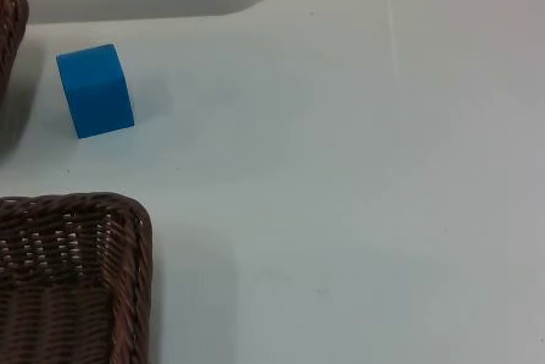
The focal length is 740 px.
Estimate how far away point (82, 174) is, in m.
0.592
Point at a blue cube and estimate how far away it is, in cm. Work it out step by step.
Position in the image: (94, 91)
Opposite edges: (86, 49), (105, 132)
Size in pixels = sqrt((105 - 86)**2 + (132 - 49)**2) = 85 px
Actual size ~ 6.7 cm
Depth = focal length * actual size / size in pixels = 740 * 6.7 / 85 = 58.3 cm
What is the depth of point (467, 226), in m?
0.517
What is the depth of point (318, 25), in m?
0.693
